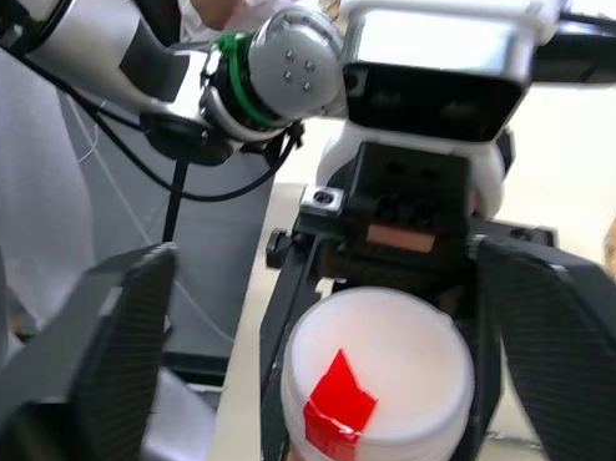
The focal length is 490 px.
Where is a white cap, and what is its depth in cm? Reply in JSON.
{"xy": [403, 349], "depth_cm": 10.1}
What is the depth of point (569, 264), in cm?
7.8
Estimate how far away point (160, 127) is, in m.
0.33
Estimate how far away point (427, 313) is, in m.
0.11
